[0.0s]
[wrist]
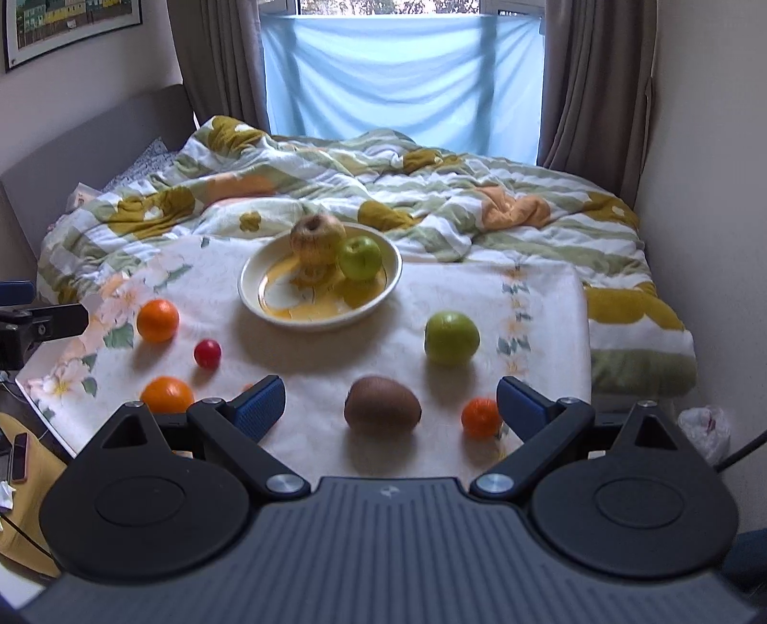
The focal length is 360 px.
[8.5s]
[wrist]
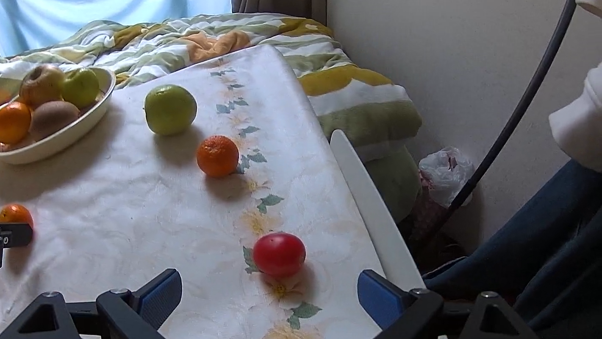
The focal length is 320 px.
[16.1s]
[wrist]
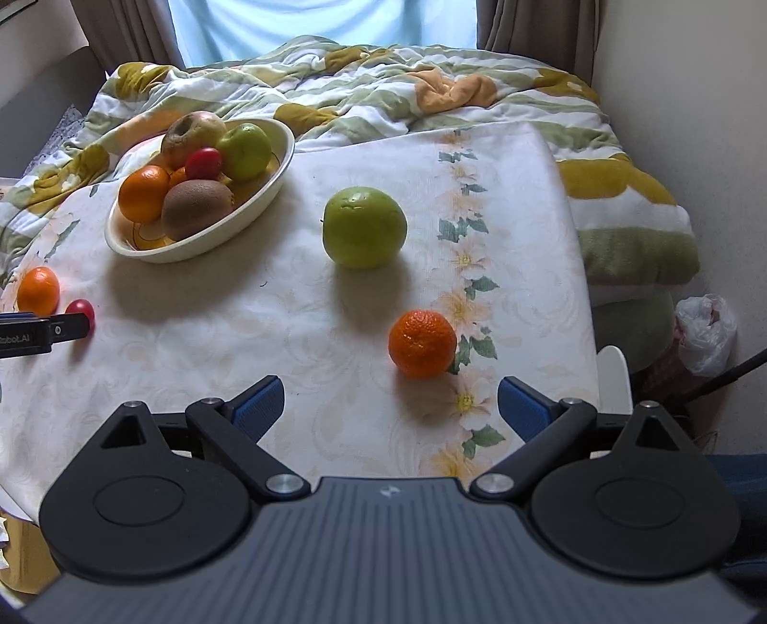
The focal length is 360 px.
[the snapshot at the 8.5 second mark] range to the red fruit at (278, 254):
20 centimetres.
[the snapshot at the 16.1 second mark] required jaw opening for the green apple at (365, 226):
5 centimetres.
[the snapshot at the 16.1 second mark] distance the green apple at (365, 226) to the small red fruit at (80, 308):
25 centimetres.
